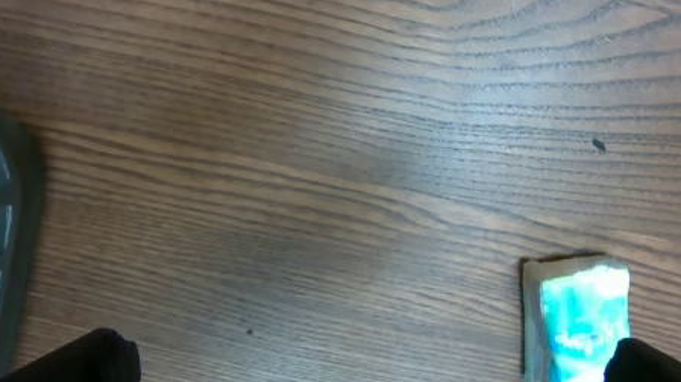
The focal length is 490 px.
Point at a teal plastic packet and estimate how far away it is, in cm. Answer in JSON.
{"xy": [574, 288], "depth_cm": 24.9}
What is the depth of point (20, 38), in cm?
25.0
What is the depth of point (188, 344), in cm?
27.8
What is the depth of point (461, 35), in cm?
25.7
